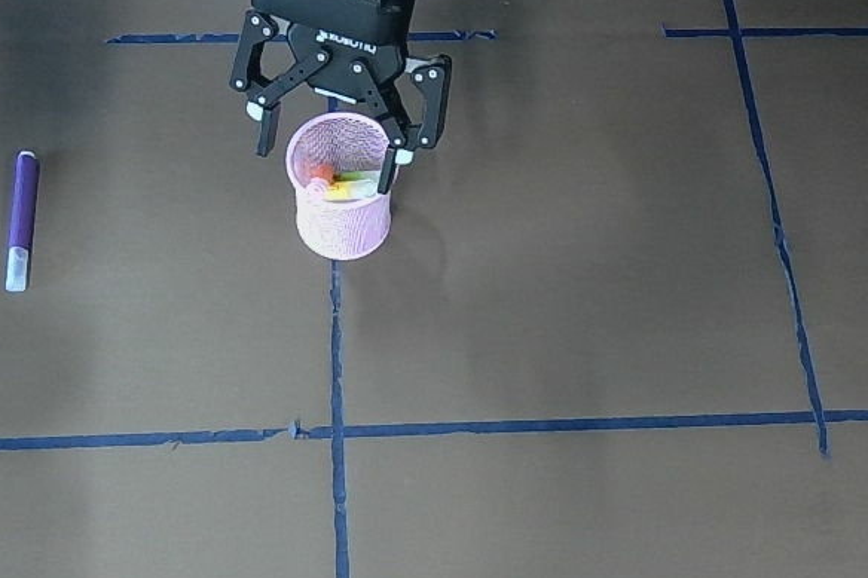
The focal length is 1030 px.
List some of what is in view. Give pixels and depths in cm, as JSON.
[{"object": "purple highlighter pen", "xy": [23, 234], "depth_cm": 88.2}]
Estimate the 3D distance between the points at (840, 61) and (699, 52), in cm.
13.9
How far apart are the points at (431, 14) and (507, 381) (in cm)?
38.8
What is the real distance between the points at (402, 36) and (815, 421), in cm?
47.2
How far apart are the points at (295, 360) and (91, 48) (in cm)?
37.7
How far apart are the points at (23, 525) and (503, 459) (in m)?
0.380
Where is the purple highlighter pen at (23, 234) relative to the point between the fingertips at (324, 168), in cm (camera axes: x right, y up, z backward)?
-27.0, -3.8, -13.6
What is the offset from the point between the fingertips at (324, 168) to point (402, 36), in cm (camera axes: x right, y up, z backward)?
5.7, 7.7, 7.3
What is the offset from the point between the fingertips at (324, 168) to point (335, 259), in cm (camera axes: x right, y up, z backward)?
-0.3, -5.9, -14.9
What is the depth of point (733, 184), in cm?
95.6
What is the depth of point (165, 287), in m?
0.880
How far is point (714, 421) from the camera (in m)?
0.851
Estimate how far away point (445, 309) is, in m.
0.885
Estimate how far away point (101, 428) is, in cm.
83.0
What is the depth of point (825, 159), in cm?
96.5
